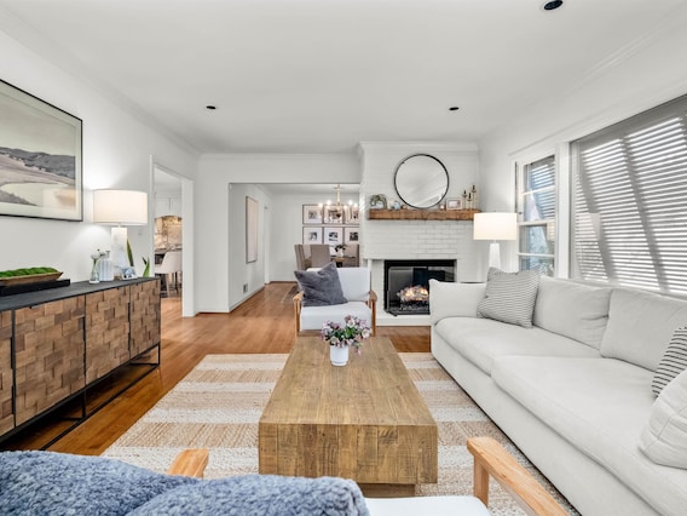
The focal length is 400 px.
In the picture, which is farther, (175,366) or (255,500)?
(175,366)

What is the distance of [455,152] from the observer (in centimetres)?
549

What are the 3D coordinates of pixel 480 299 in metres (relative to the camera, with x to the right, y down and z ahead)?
(1.20, 0.37, 3.55)

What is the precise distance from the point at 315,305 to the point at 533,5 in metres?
2.97

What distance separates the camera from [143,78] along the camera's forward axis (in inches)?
127

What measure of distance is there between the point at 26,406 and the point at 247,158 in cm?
456

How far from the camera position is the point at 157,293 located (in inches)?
141

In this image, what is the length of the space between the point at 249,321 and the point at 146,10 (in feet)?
13.2

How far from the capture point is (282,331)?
16.4 feet

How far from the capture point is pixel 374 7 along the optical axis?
90.5 inches

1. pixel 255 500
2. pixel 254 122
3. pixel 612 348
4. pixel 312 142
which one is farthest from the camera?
pixel 312 142

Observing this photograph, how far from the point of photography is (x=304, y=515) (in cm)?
40

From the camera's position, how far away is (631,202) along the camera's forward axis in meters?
2.97

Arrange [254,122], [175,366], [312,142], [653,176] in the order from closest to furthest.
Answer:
[653,176], [175,366], [254,122], [312,142]

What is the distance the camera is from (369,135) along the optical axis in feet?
16.2

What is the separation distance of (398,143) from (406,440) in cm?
439

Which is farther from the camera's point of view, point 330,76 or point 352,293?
point 352,293

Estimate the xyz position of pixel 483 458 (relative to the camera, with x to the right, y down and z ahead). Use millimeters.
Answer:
(404, 581, 1173)

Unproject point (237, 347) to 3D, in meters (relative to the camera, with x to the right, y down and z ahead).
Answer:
(-1.13, 0.95, 4.22)

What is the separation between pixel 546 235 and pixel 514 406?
2.40 metres

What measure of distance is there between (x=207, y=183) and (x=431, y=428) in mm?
5300

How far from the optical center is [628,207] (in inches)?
118

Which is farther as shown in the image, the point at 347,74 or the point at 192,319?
the point at 192,319
